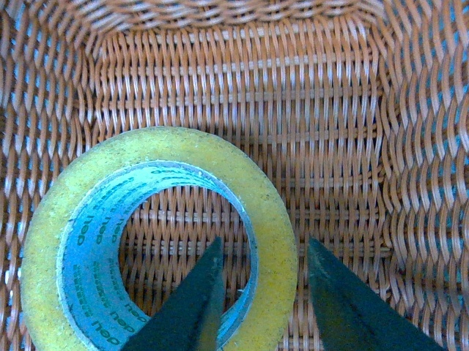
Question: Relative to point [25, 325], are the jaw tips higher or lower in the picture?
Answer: In the picture, the jaw tips appear higher than point [25, 325].

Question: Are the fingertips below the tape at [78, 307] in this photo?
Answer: No.

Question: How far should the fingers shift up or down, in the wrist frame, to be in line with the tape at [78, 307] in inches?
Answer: Nudge it 1.2 inches down.

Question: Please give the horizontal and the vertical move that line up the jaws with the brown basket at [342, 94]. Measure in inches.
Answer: Move 2.0 inches to the right and 1.2 inches up to align with the brown basket at [342, 94].

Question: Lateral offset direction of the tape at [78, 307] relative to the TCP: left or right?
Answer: It's left for the tape at [78, 307].

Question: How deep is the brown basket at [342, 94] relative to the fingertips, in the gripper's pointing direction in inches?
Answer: The brown basket at [342, 94] is 3.5 inches ahead.

